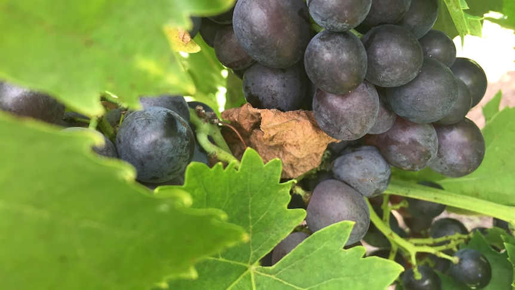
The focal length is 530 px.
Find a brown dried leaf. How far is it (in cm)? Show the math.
Location: (279, 137)
Edge pixels: (221, 116), (323, 151)
Size in pixels = √((323 - 221)² + (151 - 116)²) = 108 px
Real size ≈ 3.3 cm
Distance from the camera = focal length × real size / size in pixels = 530 × 3.3 / 108 = 16.2 cm
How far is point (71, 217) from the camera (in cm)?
10.2
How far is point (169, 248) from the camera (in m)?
0.106
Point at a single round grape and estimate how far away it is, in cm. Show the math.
Location: (156, 143)
Edge pixels: (123, 121), (186, 165)
Size in pixels = √((186 - 123)² + (165 - 121)²) = 77 px
Real size ≈ 2.1 cm
Distance from the camera = focal length × real size / size in pixels = 530 × 2.1 / 77 = 14.5 cm
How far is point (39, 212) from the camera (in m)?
0.101
